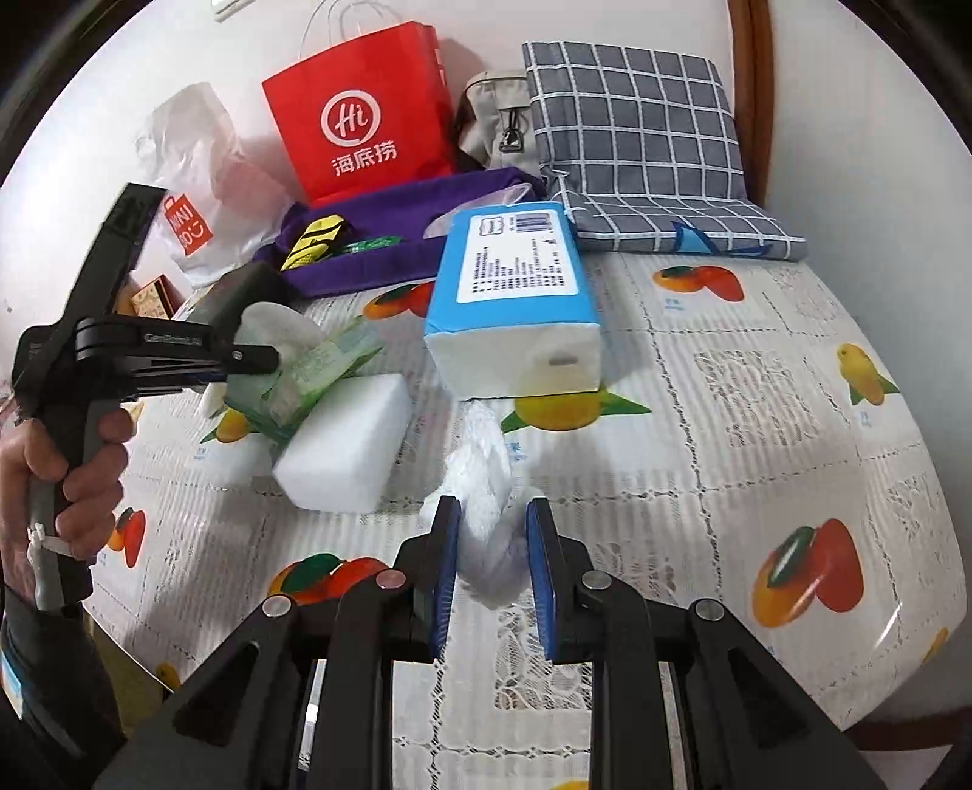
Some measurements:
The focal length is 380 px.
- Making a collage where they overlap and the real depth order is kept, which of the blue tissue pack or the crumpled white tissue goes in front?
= the crumpled white tissue
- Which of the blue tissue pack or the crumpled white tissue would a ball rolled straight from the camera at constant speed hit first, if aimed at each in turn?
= the crumpled white tissue
